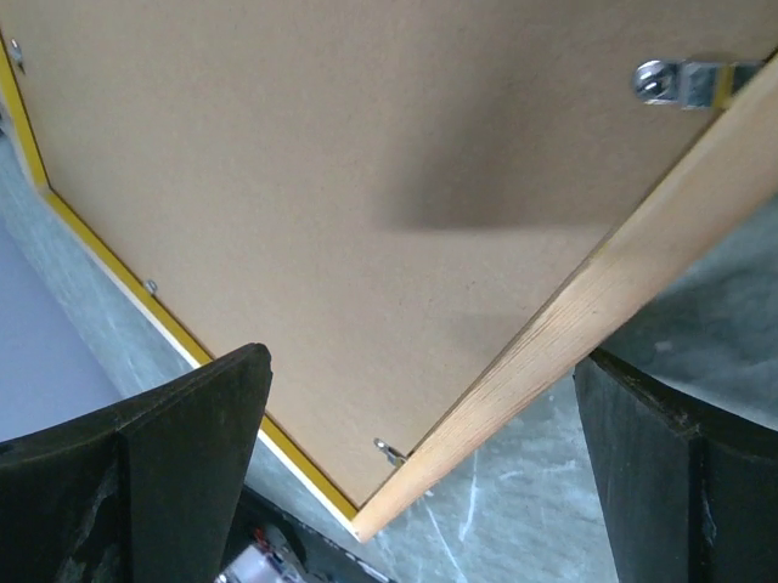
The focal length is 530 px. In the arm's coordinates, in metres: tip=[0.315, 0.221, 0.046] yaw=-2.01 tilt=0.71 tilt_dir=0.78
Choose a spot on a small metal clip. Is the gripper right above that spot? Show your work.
Small metal clip: pixel (688, 84)
Spot straight below the gripper: (474, 312)
Gap right in the picture ~ 0.046 m
Gap up in the picture ~ 0.077 m
Picture right, in the arm's axes = (cos(yaw), sin(yaw)) = (cos(-2.01), sin(-2.01)) = (-0.425, -0.905)
Picture up, in the arm's axes = (-sin(yaw), cos(yaw)) = (0.905, -0.425)
Move = gap right * picture right + gap up * picture up = 0.046 * (-0.425, -0.905) + 0.077 * (0.905, -0.425) = (0.050, -0.074) m
New position = tip + move = (0.315, 0.221) + (0.050, -0.074) = (0.365, 0.147) m
Distance to move = sqrt(0.050**2 + (-0.074)**2) = 0.089 m
Lined up (within 0.02 m)? 0.089 >= 0.02, so no
